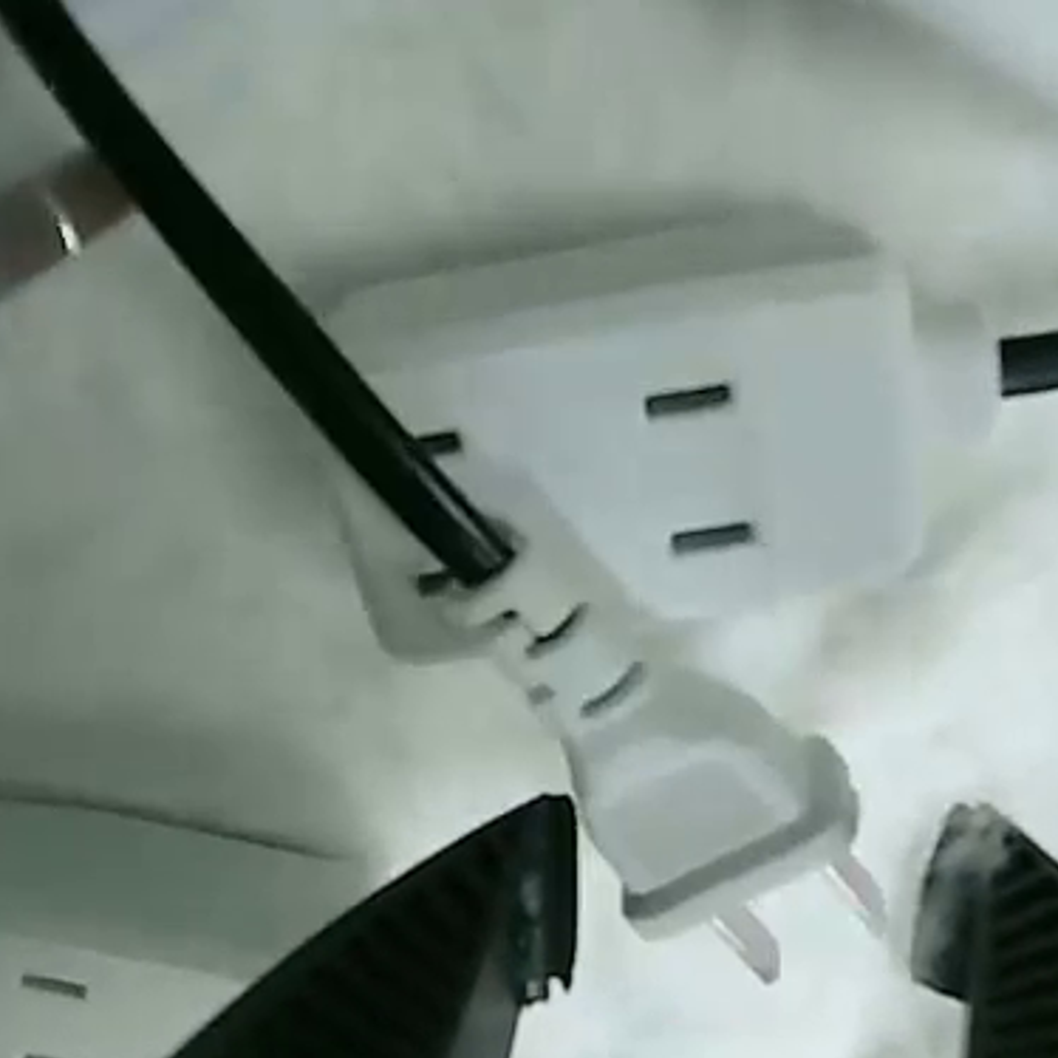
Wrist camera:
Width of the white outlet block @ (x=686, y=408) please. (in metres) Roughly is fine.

0.04

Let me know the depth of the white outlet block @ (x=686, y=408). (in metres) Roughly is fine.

0.11

